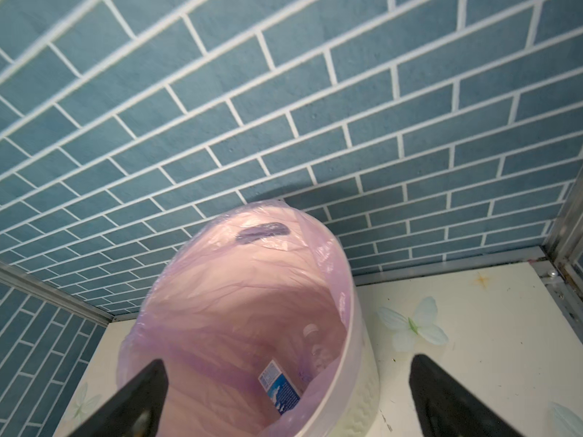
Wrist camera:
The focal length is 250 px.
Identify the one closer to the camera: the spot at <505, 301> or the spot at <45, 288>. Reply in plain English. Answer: The spot at <505, 301> sits closer.
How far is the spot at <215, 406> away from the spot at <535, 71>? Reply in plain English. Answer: Around 53.3 centimeters.
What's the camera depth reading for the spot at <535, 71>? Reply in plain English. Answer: Roughly 27.9 centimeters.
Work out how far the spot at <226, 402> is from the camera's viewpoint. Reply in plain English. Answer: Roughly 34.0 centimeters from the viewpoint.
